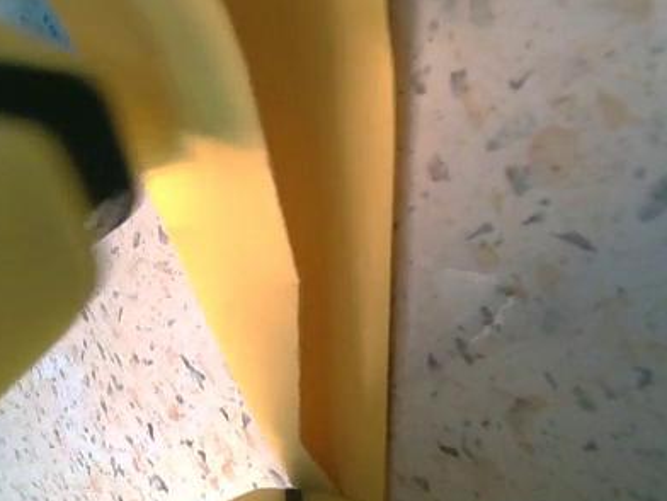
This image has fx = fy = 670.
(1) How far is the surface at [341, 188] from where the picture was taken?
Solution: 71mm.
(2) Compute the depth of the surface at [393, 140] in camera coordinates.
Solution: 67mm.
(3) How far is the surface at [577, 495] from where the picture was taken?
Solution: 62mm.
(4) How far back from the lens is the surface at [392, 166]?
Solution: 68mm.
(5) How far away does the surface at [497, 275] sit from the point where this was shot?
Solution: 63mm.
